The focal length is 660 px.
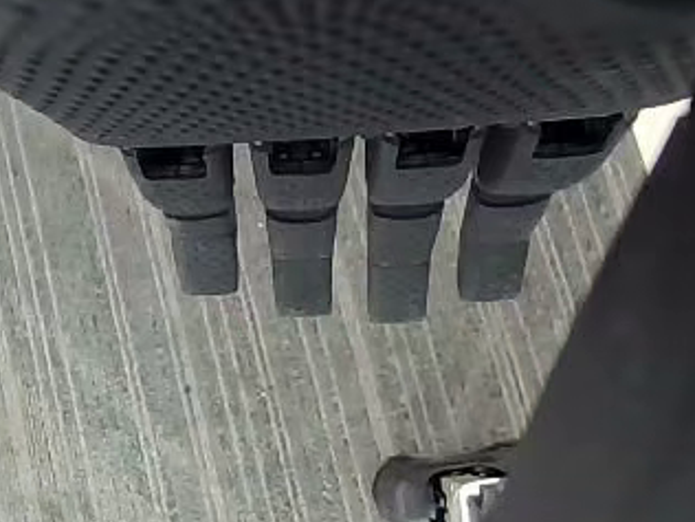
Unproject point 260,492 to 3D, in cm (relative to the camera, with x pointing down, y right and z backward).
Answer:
(17.9, -7.0, -54.0)

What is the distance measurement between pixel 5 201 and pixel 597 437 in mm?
567

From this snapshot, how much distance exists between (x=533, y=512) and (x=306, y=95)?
5.5 centimetres

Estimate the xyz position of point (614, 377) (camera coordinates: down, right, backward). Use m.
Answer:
(0.012, 0.028, -0.077)

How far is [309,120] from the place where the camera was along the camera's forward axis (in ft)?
0.269

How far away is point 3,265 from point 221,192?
48.6cm

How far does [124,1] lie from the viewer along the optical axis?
5.6 cm

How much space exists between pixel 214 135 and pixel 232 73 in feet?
0.058

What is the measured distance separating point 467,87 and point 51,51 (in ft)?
0.149

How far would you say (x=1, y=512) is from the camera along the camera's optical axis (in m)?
0.519

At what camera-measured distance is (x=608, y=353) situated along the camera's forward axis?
0.261 feet

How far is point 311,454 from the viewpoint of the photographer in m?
0.545

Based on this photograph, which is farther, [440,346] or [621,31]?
[440,346]

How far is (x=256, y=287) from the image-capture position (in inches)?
21.94

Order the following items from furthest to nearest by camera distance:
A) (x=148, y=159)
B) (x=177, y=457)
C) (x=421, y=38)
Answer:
(x=177, y=457) → (x=148, y=159) → (x=421, y=38)

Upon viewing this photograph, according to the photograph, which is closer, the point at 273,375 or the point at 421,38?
the point at 421,38

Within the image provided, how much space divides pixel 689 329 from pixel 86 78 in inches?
2.57

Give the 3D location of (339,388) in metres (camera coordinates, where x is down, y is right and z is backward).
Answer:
(0.101, -0.008, -0.550)

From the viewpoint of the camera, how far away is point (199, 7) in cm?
5.8

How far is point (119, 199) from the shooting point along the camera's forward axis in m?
0.551

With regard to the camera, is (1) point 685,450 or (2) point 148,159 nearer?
(1) point 685,450

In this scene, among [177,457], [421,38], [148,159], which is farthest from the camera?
[177,457]

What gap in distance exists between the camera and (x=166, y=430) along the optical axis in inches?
21.15
